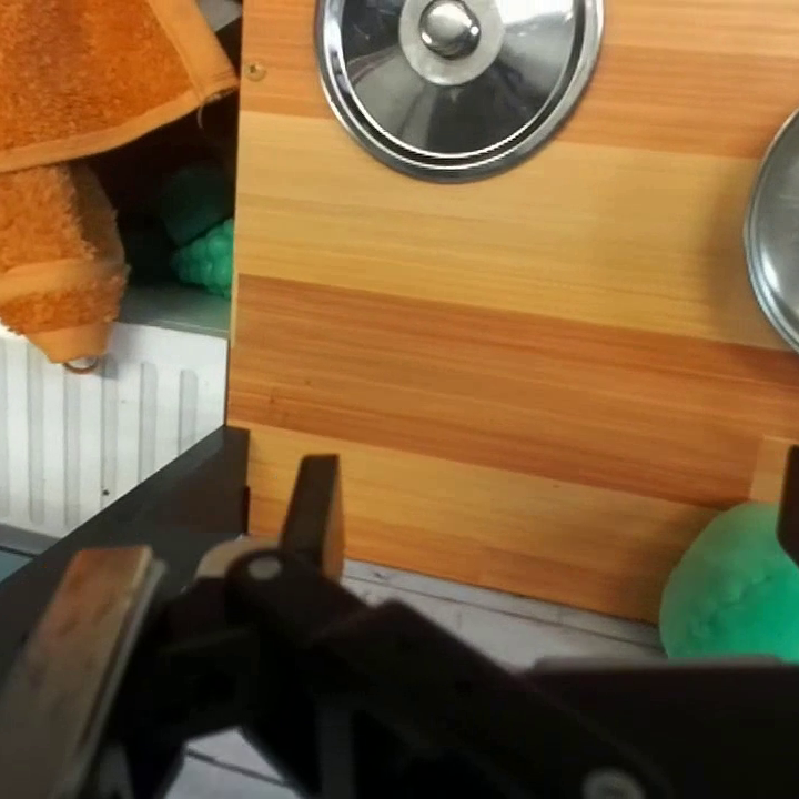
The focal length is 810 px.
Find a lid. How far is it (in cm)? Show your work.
Location: (454, 73)
Opposite edges: (325, 90), (580, 90)
Size in pixels = 580 - 325 = 255 px
Real size ≈ 10.1 cm
Distance from the camera = focal length * real size / size in pixels = 810 * 10.1 / 255 = 32.1 cm
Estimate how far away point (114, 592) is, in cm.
10.4
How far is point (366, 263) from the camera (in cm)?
35.2
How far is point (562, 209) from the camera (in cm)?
32.6
